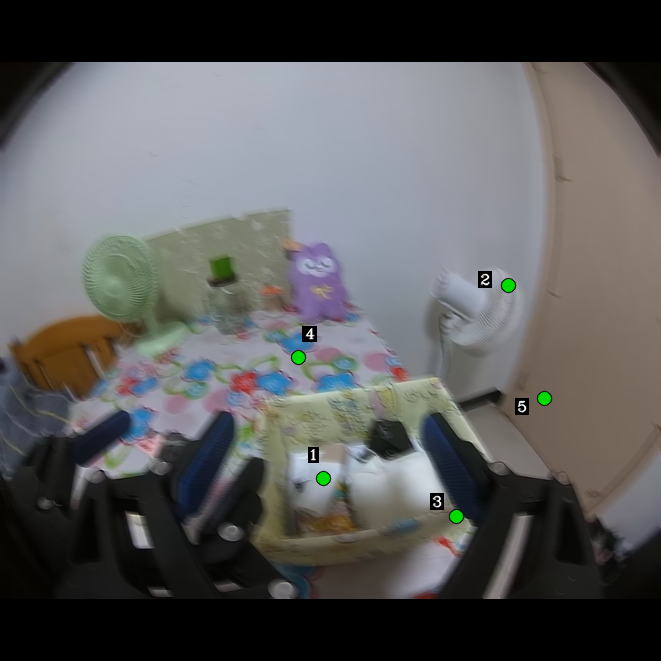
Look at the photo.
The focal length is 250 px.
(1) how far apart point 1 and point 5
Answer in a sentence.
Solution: In the real scene, point 1 and point 5 are separated by 1221 millimetres, point to point.
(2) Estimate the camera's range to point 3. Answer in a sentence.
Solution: The estimated depth of point 3 from the camera is 140 millimetres.
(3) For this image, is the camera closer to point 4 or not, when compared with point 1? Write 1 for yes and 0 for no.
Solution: 0
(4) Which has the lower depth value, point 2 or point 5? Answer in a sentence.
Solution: Comparing point 2 and point 5, the smaller distance from the camera belongs to point 2.
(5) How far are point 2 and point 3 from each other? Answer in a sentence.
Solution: The distance separating point 2 and point 3 is roughly 657 millimetres.
